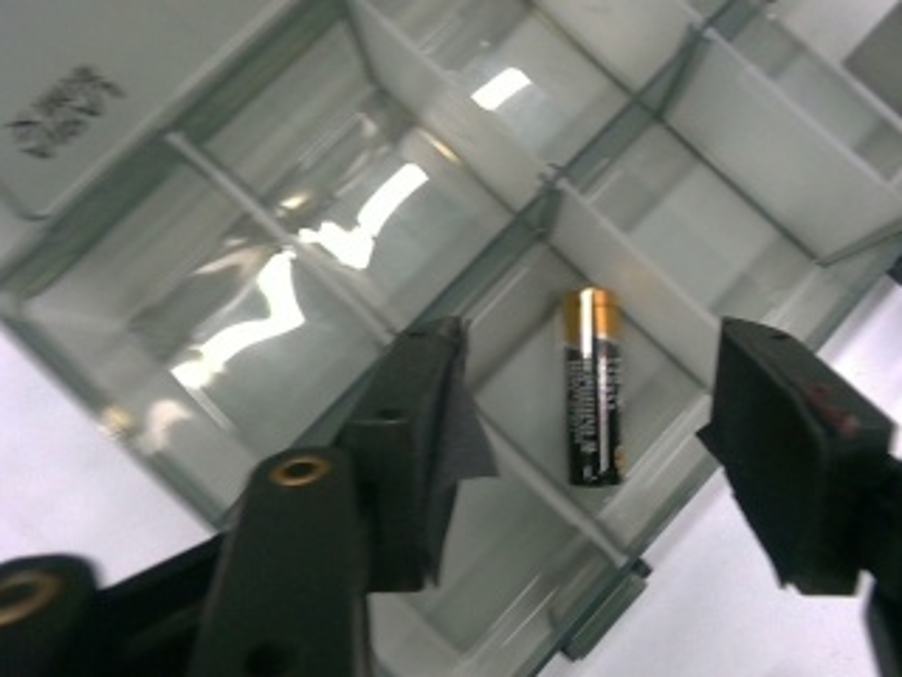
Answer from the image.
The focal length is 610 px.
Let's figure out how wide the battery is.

1.2 centimeters

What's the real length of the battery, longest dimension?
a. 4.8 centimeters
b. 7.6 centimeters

a.

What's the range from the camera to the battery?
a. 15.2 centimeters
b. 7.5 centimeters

a.

